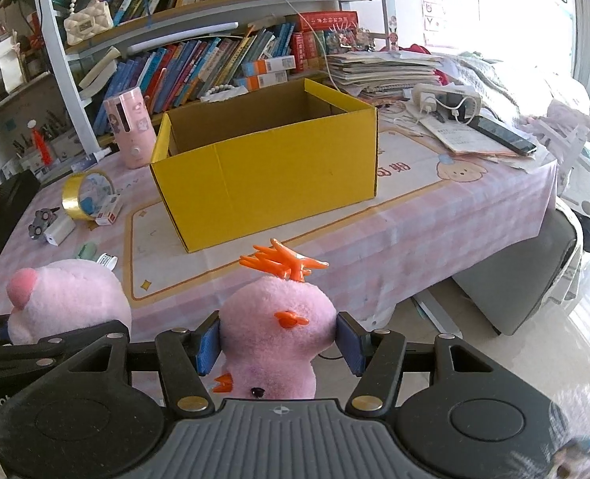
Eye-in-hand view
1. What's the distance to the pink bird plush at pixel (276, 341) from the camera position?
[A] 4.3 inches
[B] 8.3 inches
[A] 4.3 inches
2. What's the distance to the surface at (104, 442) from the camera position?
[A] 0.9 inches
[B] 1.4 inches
[B] 1.4 inches
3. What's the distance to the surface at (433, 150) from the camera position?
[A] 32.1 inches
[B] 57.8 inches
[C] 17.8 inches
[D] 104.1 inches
[C] 17.8 inches
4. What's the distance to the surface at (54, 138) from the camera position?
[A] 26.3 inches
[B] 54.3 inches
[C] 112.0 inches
[A] 26.3 inches
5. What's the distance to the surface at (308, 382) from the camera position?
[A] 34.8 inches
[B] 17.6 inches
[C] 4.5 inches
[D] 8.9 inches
[C] 4.5 inches
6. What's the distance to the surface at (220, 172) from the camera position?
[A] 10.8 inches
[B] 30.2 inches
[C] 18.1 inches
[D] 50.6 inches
[A] 10.8 inches
